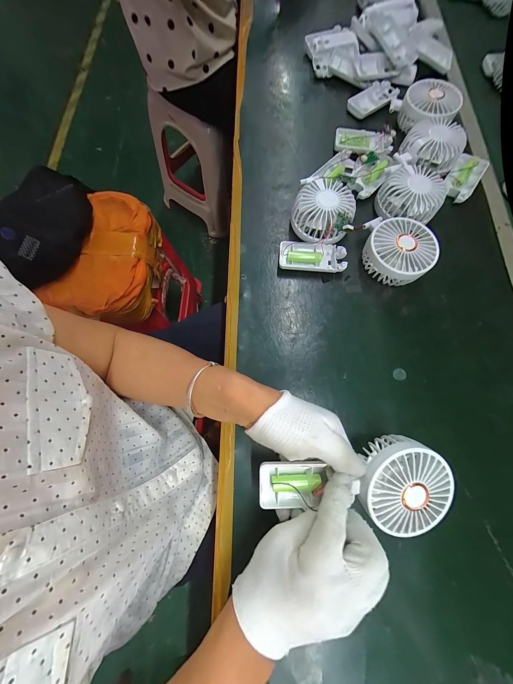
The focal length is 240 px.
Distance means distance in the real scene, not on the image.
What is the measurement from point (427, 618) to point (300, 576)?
0.607 ft

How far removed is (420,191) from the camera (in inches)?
12.87

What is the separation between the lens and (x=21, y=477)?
0.502 feet

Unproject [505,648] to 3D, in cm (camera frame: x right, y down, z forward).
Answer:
(24.2, 29.8, 22.8)

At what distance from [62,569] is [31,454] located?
80 millimetres

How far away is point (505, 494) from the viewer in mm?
265

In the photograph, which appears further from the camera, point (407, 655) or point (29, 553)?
point (407, 655)

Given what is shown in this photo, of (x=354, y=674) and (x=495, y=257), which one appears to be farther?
(x=495, y=257)

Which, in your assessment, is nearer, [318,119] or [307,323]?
[307,323]

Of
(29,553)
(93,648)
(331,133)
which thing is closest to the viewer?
(29,553)

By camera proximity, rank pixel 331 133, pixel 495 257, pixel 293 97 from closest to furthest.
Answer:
pixel 495 257
pixel 331 133
pixel 293 97

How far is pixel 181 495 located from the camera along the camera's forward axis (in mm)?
298

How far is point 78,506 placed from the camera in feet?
0.61

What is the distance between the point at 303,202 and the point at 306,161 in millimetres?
131

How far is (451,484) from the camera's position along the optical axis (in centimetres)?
22.5

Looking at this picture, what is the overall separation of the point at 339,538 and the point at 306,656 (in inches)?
6.27

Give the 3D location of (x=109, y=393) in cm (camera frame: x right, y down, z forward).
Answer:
(-17.5, 6.1, 28.1)

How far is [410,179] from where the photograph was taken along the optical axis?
335 mm

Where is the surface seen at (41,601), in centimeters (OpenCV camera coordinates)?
(-13.7, 16.5, 15.0)

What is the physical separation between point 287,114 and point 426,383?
0.52m

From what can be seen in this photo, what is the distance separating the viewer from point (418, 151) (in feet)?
1.17

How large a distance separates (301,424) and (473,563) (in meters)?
0.25

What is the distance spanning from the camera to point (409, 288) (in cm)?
33.7
